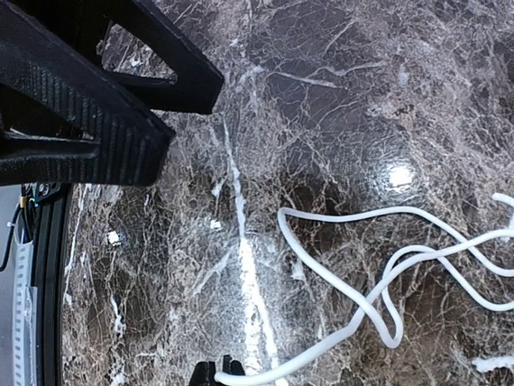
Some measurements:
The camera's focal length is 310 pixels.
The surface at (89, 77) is 123 millimeters above the table.
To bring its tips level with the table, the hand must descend 58 millimeters.
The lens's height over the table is 146 millimeters.
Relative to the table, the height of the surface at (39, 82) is 131 millimeters.
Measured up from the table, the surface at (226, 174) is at 0 millimeters.
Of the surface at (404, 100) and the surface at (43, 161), the surface at (404, 100) is lower.
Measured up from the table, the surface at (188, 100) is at 80 millimeters.
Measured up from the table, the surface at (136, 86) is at 90 millimeters.
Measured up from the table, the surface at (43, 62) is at 132 millimeters.
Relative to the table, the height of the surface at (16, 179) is 120 millimeters.
